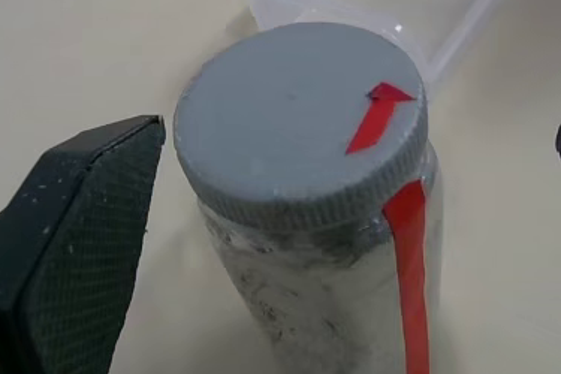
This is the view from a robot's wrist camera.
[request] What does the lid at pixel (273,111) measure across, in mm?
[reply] 46
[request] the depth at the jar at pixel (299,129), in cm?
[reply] 10.4
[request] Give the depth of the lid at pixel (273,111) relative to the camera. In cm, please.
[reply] 10.8
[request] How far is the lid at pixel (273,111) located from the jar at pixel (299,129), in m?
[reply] 0.007
